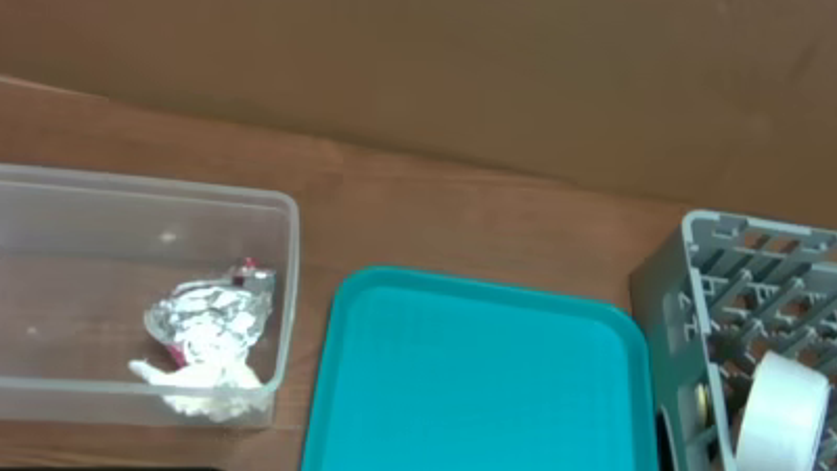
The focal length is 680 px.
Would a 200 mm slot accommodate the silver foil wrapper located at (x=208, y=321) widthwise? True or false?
True

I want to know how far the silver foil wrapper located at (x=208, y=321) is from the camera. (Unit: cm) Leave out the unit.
53.5

